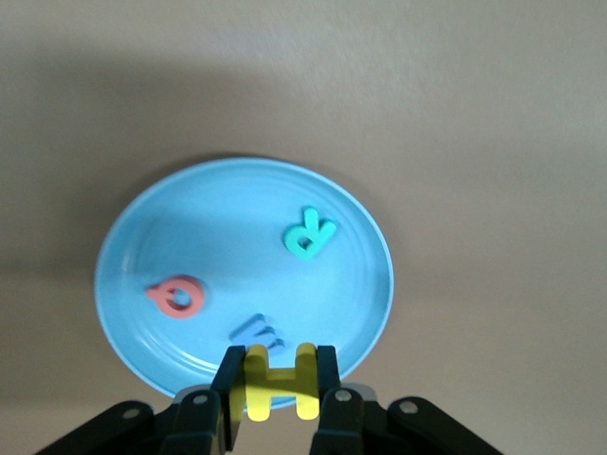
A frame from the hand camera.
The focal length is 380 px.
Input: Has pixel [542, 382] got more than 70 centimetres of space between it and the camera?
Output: no
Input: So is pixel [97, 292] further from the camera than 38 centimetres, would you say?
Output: no
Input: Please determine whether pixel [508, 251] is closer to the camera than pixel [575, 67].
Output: no
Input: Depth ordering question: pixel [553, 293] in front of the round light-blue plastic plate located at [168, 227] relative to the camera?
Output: no
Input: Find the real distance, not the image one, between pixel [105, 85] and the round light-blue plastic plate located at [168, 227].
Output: 9.1 centimetres
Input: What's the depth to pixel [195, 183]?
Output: 23.2 centimetres
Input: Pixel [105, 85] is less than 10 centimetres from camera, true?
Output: no
